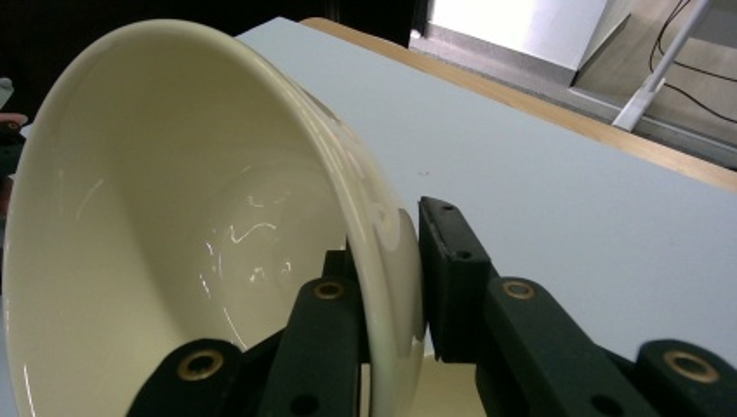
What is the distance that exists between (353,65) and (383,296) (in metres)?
0.44

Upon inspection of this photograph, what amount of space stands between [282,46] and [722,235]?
0.49m

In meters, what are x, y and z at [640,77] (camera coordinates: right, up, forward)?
(1.296, 0.623, 1.782)

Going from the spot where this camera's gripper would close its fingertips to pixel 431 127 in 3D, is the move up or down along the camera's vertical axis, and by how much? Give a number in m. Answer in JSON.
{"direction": "up", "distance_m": 0.087}

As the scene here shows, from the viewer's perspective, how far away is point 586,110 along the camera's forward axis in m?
1.64

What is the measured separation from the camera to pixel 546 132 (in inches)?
14.81

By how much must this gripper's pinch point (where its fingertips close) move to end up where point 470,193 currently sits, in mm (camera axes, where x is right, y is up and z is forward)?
(76, 19, 202)

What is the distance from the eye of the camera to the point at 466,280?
7.3 centimetres

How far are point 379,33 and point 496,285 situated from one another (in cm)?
162.1

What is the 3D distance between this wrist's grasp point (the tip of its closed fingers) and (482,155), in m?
0.26

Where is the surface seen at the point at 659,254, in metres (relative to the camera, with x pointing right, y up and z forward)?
(0.216, -0.034, 0.277)

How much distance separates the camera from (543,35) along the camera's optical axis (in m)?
1.69

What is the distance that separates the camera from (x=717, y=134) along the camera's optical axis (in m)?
1.51

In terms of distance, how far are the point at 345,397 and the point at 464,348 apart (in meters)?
0.04

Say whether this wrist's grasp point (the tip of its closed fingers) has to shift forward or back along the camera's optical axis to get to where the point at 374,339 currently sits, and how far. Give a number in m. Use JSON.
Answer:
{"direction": "back", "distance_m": 0.045}

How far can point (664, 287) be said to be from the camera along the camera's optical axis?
0.849ft

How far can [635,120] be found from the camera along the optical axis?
148.6cm

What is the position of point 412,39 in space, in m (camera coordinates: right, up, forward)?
(0.245, 0.925, 2.060)

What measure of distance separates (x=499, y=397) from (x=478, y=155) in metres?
0.30

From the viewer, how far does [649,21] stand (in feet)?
7.27

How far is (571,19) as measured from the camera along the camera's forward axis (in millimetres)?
1585

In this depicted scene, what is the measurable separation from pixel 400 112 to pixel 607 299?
249mm

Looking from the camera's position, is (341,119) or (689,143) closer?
(341,119)

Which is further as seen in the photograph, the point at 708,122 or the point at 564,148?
the point at 708,122

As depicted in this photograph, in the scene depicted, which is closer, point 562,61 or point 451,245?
point 451,245

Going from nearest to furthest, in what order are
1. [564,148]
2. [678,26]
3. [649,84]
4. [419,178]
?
[419,178] < [564,148] < [649,84] < [678,26]

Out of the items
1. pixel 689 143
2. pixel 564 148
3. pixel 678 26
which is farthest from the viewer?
pixel 678 26
